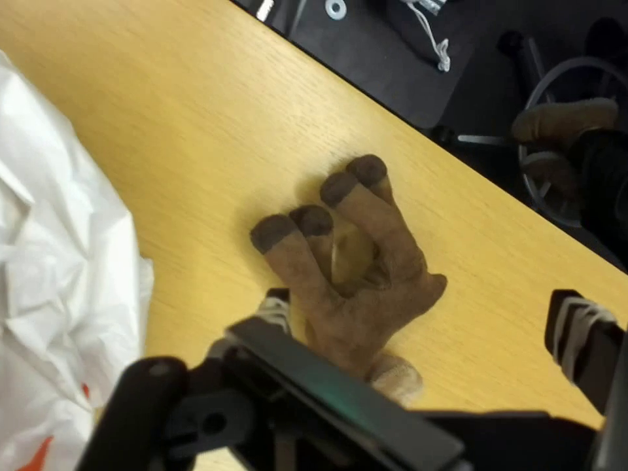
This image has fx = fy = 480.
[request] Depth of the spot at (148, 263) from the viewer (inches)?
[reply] 12.2 in
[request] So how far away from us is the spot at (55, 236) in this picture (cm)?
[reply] 25.0 cm
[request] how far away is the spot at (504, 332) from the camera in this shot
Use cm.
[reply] 41.8 cm
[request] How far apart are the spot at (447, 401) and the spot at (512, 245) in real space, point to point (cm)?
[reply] 14.6 cm
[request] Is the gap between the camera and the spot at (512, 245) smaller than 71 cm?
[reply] yes
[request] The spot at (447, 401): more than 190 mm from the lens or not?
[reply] yes
